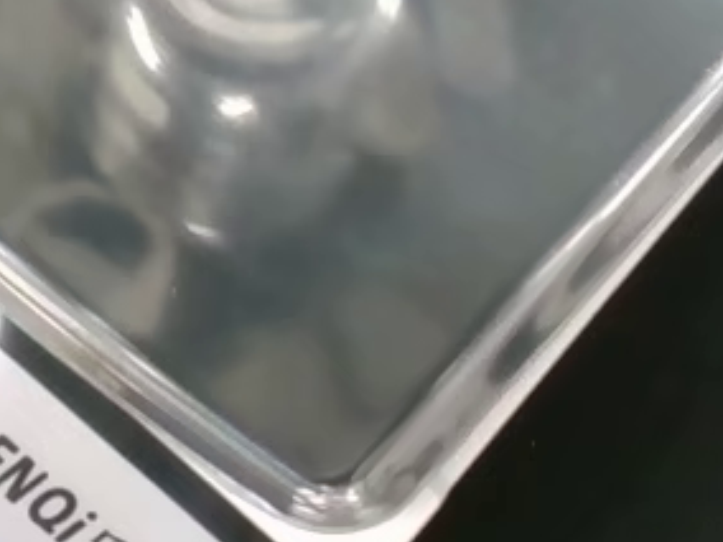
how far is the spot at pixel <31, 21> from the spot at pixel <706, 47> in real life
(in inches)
They're about 3.9 inches apart.
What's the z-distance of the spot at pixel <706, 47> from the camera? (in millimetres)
Roughly 235 millimetres from the viewpoint.
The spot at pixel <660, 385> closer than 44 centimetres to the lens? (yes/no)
yes
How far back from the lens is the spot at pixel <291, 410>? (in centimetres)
The spot at pixel <291, 410> sits about 21.5 centimetres away.
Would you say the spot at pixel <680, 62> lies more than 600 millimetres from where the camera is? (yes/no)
no
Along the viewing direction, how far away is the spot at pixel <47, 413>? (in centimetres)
I'd estimate 23.5 centimetres.
